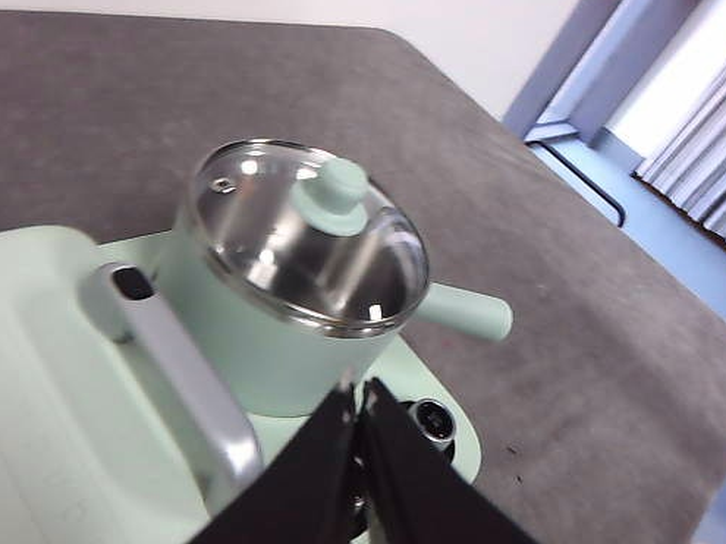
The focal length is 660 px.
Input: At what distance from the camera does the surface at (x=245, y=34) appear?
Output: Roughly 0.89 m.
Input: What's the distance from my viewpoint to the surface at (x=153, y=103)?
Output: Roughly 0.68 m.
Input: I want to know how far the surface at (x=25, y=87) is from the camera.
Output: Roughly 0.61 m.
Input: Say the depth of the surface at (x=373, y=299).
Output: Roughly 0.38 m.
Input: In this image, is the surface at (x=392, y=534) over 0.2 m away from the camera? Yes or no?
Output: No.
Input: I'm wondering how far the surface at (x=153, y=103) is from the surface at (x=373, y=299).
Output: Roughly 0.42 m.
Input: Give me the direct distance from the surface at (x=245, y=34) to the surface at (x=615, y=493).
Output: Roughly 0.70 m.
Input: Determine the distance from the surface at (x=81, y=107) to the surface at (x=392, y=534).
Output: Roughly 0.63 m.
